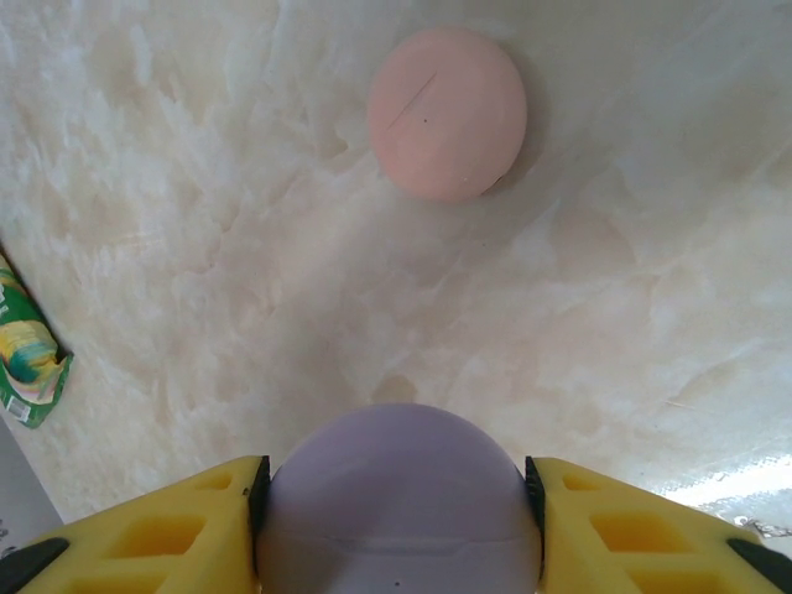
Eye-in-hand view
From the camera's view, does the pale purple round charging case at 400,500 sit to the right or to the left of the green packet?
right

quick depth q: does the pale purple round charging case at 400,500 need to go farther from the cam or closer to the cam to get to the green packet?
farther

